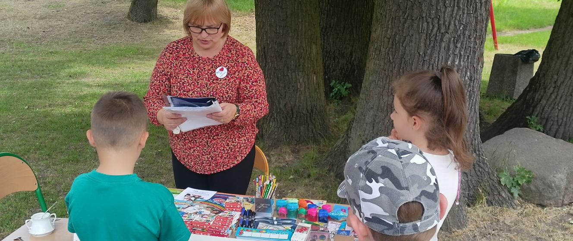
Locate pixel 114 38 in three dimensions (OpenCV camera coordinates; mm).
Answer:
(-4959, -2377, 14492)

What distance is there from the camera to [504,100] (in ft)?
27.5

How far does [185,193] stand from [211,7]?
1.05 m

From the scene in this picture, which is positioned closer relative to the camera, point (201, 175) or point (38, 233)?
point (38, 233)

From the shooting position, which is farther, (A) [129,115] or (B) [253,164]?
(B) [253,164]

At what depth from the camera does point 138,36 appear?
48.8 feet

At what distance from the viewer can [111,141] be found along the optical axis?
1870mm

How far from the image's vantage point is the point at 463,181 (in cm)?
428

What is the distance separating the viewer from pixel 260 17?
5520 millimetres

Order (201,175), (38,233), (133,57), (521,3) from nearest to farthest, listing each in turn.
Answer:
(38,233) < (201,175) < (133,57) < (521,3)

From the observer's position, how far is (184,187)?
3.03 m

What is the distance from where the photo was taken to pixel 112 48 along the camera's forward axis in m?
13.4

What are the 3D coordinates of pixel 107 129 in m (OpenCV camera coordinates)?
(-0.67, 0.03, 1.87)

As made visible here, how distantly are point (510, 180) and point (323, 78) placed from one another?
2.73 metres

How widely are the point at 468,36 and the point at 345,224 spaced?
6.55 ft

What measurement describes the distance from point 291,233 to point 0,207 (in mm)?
3446

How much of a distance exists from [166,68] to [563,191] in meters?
3.71

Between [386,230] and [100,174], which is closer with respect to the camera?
[386,230]

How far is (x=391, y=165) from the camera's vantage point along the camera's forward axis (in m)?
1.39

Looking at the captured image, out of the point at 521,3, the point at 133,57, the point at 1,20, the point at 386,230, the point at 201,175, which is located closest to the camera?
the point at 386,230

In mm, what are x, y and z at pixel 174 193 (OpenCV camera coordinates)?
(-642, 420, 2861)

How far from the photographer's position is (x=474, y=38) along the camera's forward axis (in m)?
3.78

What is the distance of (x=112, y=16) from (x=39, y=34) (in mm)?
2783
